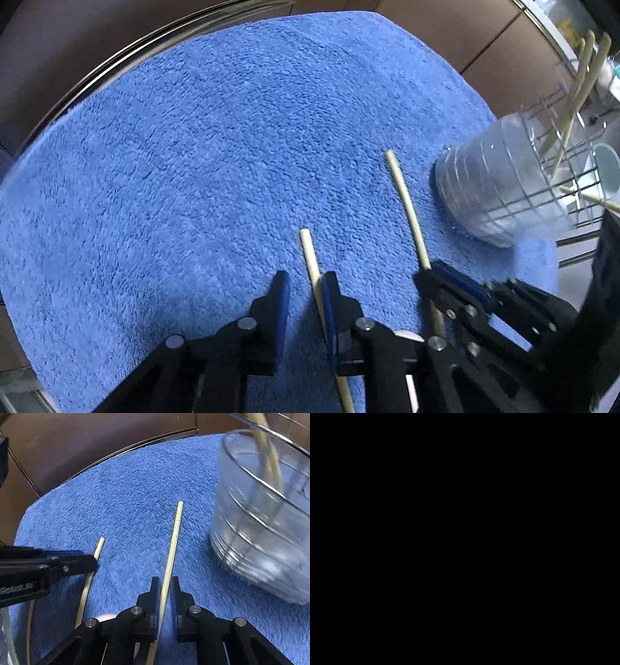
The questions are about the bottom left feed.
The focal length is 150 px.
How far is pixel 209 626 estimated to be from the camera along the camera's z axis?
0.210ft

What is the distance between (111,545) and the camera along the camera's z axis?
5.83 inches

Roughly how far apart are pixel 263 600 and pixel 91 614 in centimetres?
15.4

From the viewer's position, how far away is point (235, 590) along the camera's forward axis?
10.4 centimetres

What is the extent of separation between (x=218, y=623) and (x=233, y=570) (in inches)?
2.16

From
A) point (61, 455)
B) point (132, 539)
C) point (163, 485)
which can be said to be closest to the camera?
point (132, 539)

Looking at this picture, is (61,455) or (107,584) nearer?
(107,584)

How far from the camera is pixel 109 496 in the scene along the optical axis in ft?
0.631

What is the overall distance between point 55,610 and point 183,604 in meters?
0.136

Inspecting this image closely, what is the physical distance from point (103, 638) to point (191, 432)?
592 mm

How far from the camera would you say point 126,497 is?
0.184 m

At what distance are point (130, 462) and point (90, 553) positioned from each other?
0.175 meters

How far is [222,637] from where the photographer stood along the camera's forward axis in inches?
2.29

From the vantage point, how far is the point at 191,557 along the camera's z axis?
12.7 cm

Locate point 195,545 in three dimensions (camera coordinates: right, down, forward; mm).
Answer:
(38, 6, 133)

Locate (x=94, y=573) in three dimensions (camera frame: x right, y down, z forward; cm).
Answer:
(-6.1, 3.4, 13.5)

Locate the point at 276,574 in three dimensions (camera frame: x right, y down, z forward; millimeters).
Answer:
(81, 23, 72)

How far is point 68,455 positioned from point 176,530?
1.235 feet

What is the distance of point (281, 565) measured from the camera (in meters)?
0.063

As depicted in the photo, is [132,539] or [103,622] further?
[132,539]

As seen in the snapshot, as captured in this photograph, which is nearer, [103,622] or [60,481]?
[103,622]

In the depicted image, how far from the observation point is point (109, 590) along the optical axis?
123 millimetres

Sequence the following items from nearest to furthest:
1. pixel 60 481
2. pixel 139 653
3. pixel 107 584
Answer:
pixel 139 653 < pixel 107 584 < pixel 60 481
